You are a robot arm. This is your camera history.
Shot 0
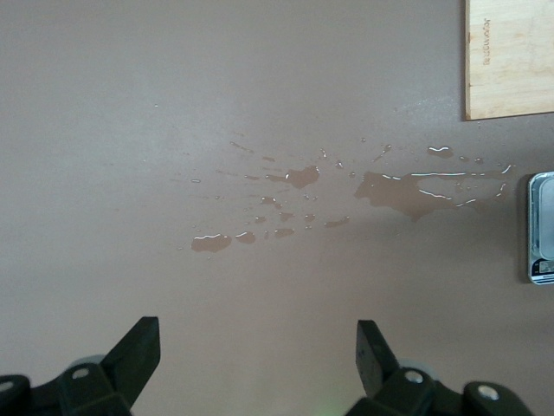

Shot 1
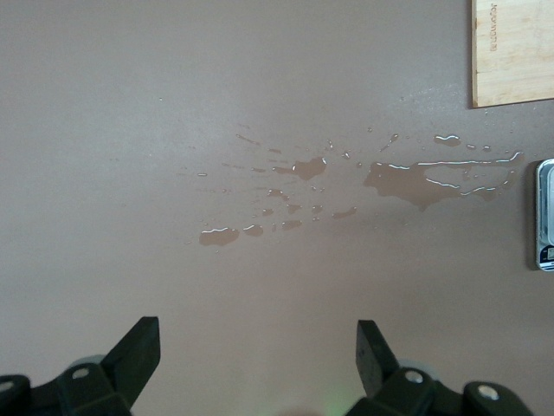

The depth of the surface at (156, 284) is 0.634 m.
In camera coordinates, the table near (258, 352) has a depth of 0.662 m.
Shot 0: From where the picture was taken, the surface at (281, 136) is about 0.577 m away.
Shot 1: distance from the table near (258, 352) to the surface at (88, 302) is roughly 0.342 m
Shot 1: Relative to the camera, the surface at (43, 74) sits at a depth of 0.557 m.
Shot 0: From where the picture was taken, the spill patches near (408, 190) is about 0.594 m away.
